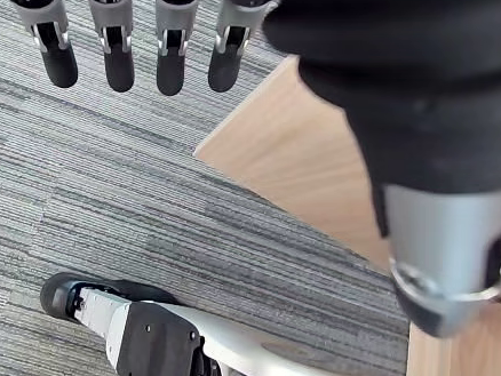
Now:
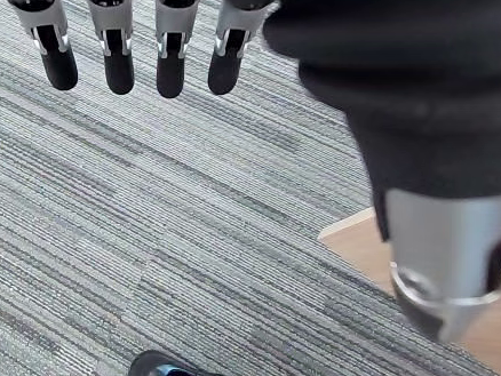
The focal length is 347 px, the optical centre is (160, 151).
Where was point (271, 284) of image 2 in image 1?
[161, 199]
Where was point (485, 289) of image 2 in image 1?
on the gripper
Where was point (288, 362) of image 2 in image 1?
[178, 259]
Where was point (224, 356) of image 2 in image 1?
[125, 264]
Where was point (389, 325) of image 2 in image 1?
[255, 215]
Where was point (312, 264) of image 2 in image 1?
[194, 177]
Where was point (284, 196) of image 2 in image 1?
[168, 122]
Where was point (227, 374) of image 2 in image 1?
[127, 278]
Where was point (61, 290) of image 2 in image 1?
out of view
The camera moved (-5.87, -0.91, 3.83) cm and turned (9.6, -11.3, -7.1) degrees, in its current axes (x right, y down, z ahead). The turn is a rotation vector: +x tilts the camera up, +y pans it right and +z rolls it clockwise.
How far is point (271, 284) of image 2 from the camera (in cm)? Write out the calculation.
In image 1: (161, 199)
Lens distortion: small
Without the rotation = (161, 199) rotated by (-9.6, 11.3, 7.1) degrees = (222, 266)
Parallax in x = 222 - 271 = -49 px
Pixels from centre = 222 - 160 = 62 px
Depth = (focal length * move right - pixels from centre * move ahead) / parallax = (347 * (-5.87) - 62 * 3.83) / (-49) = (-2036.89 - 237.46) / (-49) = -2274.35 / (-49) = 46.4 cm
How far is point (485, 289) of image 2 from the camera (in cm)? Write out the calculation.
In image 1: it moves with the camera, so can't triangulate
Estimated depth: about 6.8 cm
